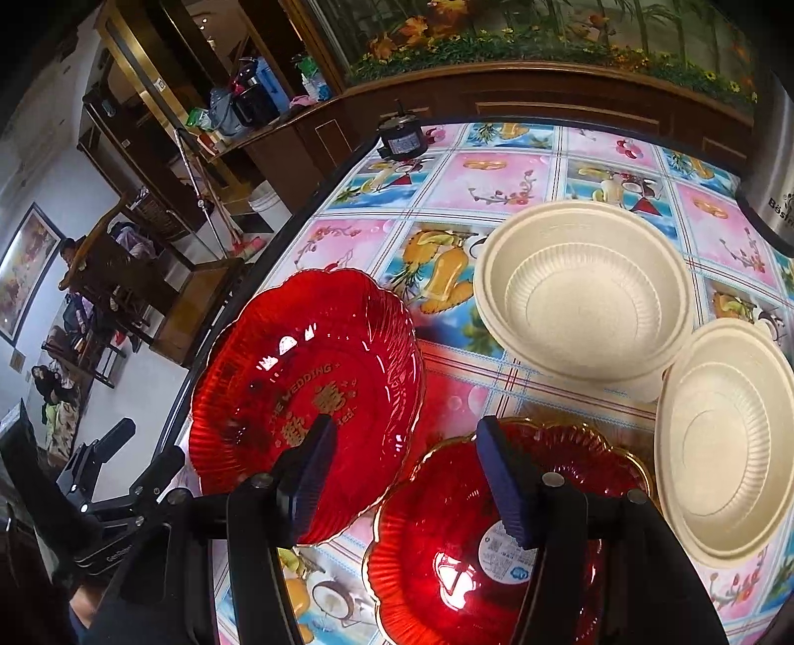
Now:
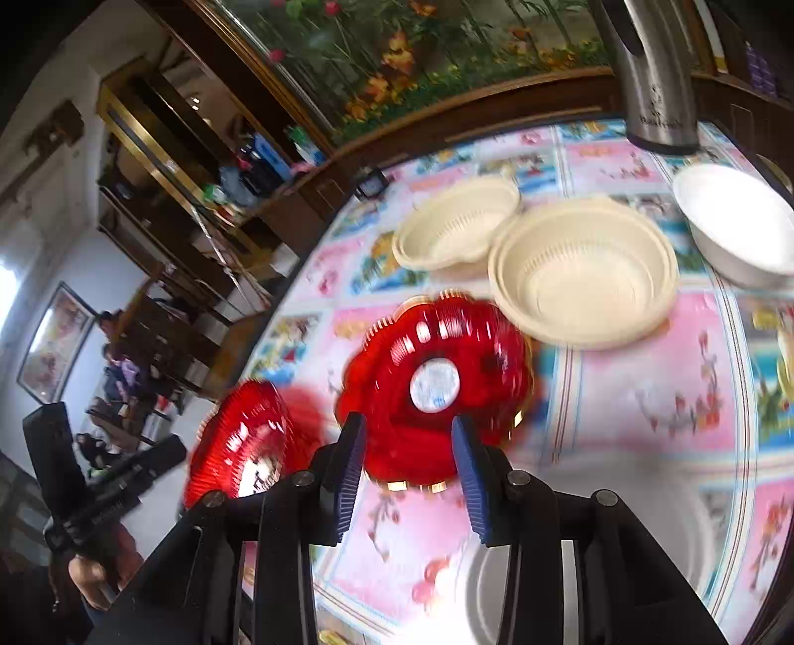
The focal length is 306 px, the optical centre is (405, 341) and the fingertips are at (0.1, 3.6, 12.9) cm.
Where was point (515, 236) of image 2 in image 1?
[690, 353]
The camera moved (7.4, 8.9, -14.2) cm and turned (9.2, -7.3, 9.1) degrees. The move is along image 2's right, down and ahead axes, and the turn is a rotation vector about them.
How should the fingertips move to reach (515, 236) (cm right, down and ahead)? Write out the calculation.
In image 1: (690, 353)
Lens distortion: too large to triangulate
Estimated depth ≈ 23.3 cm
Right of the camera ≈ 9.2 cm
Down from the camera ≈ -8.7 cm
Offset = (right, down, depth) - fingertips = (9.2, -8.7, 23.3) - (0.1, 3.6, 12.9) = (9.1, -12.3, 10.4) cm
Is that point where the fingertips would close? no
